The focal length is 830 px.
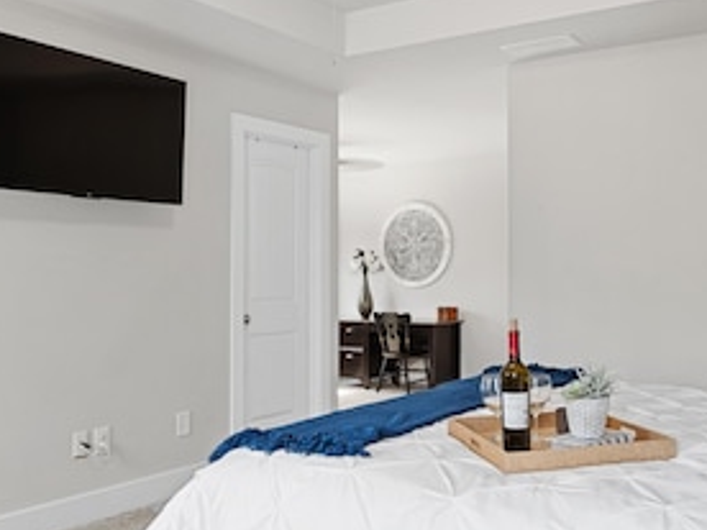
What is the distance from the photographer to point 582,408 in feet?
6.81

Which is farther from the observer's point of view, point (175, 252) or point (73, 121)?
point (175, 252)

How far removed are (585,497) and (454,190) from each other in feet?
23.4

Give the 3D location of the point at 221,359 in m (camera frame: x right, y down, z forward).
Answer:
(-0.71, 0.52, 4.62)

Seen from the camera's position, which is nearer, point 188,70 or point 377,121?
point 188,70

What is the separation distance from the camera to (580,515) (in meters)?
1.60

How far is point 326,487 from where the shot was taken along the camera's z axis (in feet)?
6.27

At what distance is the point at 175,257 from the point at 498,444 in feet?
8.87

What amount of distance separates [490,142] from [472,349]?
2115 mm

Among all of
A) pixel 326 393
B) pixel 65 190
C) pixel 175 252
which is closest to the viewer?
pixel 65 190

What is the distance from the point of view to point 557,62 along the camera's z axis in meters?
4.51

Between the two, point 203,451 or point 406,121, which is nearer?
point 203,451

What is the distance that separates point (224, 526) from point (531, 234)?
9.82 ft

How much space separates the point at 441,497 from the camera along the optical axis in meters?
1.75

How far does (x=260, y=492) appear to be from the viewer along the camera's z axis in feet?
6.56

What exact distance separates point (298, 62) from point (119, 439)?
2174mm

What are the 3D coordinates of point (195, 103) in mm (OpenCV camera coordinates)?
(-819, -851, 4458)

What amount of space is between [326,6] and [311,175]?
1.22m

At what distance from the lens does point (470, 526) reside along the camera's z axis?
1678mm

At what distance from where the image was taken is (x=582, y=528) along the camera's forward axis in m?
1.57

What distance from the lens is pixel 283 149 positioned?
5.11 meters

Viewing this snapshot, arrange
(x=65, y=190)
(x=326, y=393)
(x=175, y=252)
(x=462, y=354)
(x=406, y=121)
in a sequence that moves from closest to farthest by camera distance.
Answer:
(x=65, y=190)
(x=175, y=252)
(x=326, y=393)
(x=406, y=121)
(x=462, y=354)

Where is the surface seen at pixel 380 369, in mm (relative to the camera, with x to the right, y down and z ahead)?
(292, 1067, 8424)
